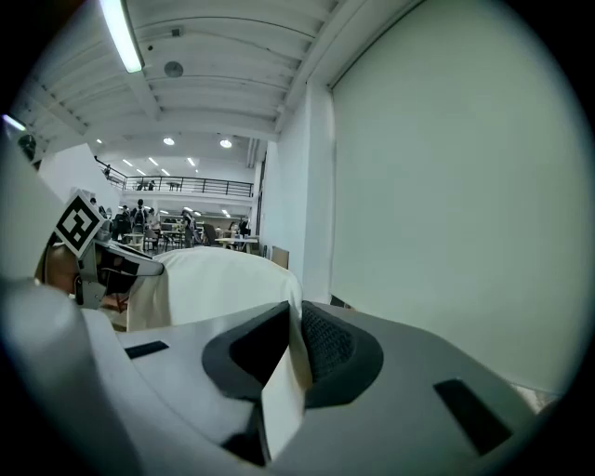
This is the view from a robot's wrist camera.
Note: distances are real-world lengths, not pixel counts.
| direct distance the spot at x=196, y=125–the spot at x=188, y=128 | 6 inches |
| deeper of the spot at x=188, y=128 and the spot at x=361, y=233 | The spot at x=188, y=128 |
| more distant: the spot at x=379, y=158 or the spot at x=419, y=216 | The spot at x=379, y=158 |
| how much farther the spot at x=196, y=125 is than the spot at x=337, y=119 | 23 inches |
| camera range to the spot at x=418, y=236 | 17 inches |
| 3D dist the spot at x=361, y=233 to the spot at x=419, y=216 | 12 inches |
